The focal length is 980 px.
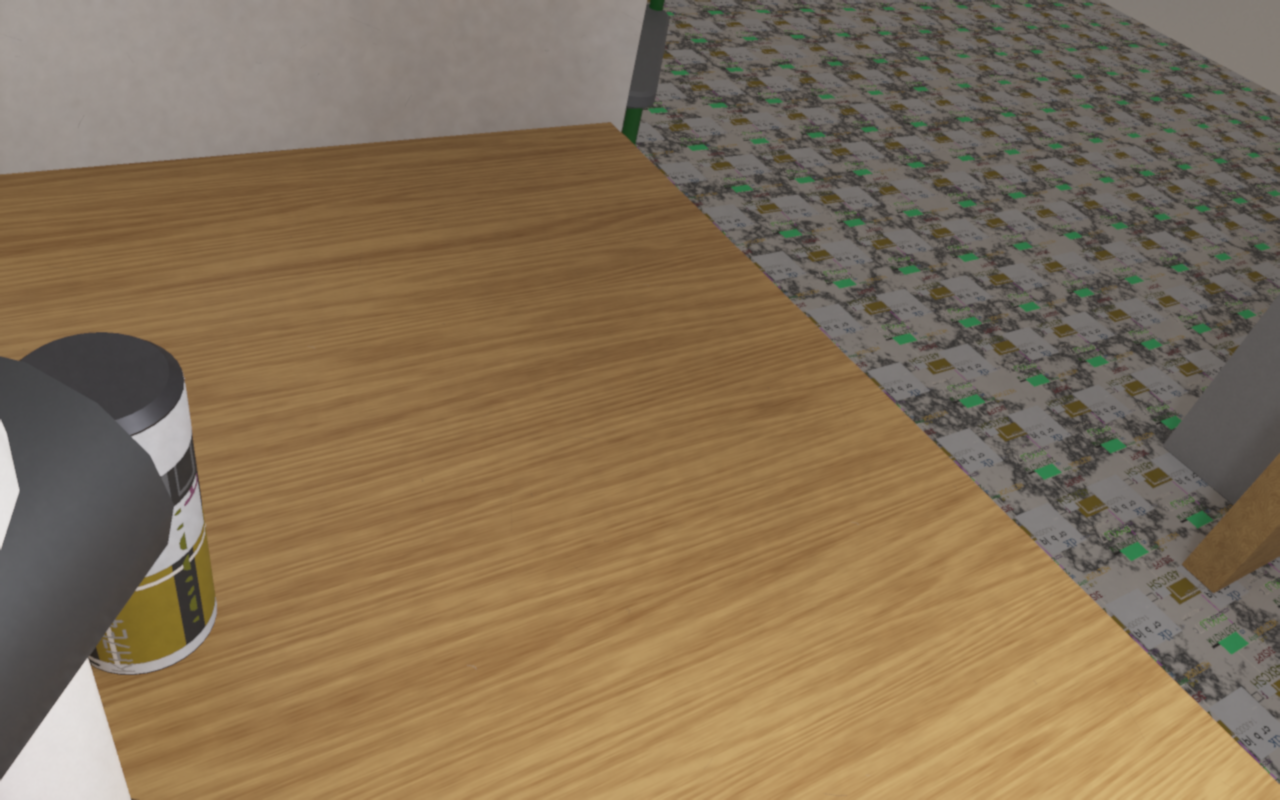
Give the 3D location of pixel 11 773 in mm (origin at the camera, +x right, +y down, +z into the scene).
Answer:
(-123, 73, 192)

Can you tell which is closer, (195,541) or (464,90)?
(195,541)

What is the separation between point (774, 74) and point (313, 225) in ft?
8.418

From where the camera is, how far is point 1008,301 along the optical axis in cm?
223.2

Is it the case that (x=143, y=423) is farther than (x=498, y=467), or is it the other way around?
(x=498, y=467)

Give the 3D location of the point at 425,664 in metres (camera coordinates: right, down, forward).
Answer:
(-0.090, 0.111, 0.410)

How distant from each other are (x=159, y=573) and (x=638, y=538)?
0.218m

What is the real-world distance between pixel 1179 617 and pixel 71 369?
1.697 meters

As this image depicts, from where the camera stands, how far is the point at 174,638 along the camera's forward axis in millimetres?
375

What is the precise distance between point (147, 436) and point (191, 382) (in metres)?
0.210

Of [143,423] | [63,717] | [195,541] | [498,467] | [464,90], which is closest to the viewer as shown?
[63,717]

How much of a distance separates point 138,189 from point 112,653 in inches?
14.10

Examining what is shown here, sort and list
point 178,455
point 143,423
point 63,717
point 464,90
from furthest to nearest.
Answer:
1. point 464,90
2. point 178,455
3. point 143,423
4. point 63,717

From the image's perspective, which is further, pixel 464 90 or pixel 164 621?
pixel 464 90

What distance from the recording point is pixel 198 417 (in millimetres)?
487

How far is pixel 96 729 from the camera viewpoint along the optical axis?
8.59 inches

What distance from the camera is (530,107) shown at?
767 mm

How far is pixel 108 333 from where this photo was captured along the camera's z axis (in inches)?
12.91

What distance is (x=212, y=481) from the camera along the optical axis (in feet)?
1.506

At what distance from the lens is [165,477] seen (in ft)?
1.066

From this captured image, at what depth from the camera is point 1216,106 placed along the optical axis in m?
3.558

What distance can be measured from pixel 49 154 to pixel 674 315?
1.317ft

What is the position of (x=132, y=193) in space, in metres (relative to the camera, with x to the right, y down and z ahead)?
(-0.317, -0.129, 0.613)
